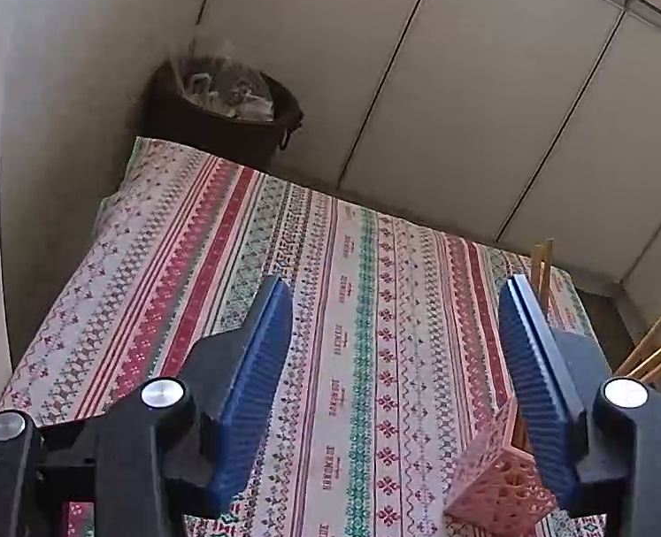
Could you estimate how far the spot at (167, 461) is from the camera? 7.4 centimetres
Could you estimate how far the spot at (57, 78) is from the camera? 49.9 centimetres
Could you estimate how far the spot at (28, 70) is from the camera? 43.1 centimetres
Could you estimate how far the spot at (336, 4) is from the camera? 94.0 centimetres
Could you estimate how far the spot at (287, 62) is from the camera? 101.8 centimetres
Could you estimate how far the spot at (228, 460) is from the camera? 7.8 centimetres
